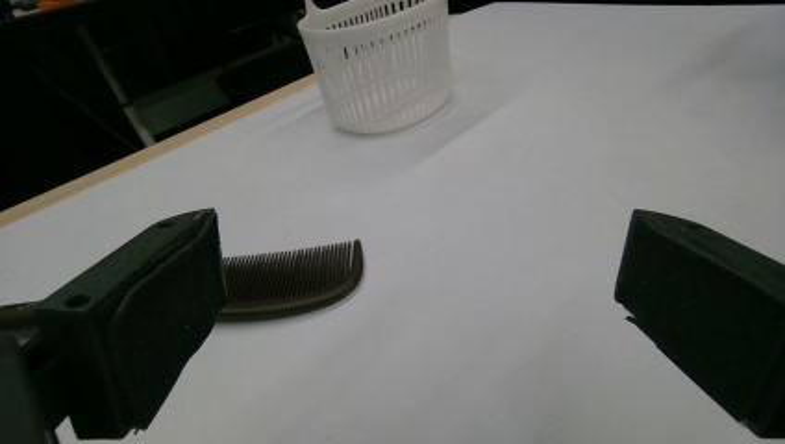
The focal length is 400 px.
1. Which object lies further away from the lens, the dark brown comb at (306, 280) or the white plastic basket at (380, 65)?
the white plastic basket
